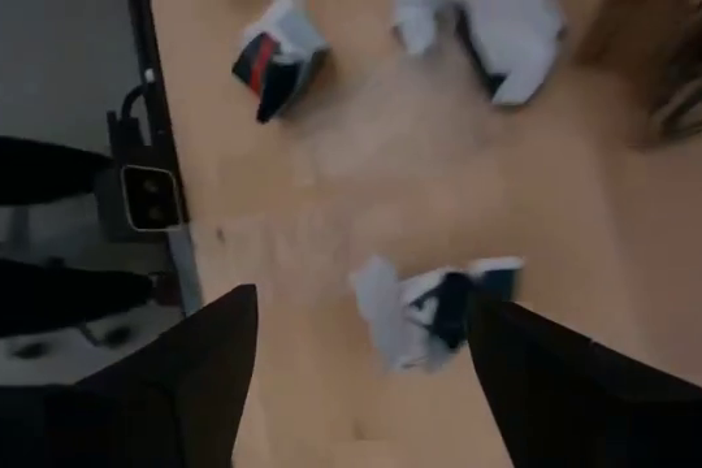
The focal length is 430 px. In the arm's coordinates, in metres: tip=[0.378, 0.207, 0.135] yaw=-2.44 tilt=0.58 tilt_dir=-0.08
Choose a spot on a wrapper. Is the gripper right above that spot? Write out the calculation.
Wrapper: pixel (432, 310)
Going straight down, the gripper lands at: (441, 277)
Error right in the picture ≈ 0.001 m
Error up in the picture ≈ -0.013 m
Picture right, in the arm's axes = (cos(yaw), sin(yaw)) = (cos(-2.44), sin(-2.44)) = (-0.764, -0.645)
Picture up, in the arm's axes = (-sin(yaw), cos(yaw)) = (0.645, -0.764)
Move = error right × picture right + error up × picture up = 0.001 × (-0.764, -0.645) + (-0.013) × (0.645, -0.764) = (-0.009, 0.009) m
New position = tip + move = (0.378, 0.207) + (-0.009, 0.009) = (0.369, 0.216) m
Distance to move = √((-0.009)² + 0.009²) = 0.013 m
Lined up (within 0.02 m)? 0.013 < 0.02, so yes
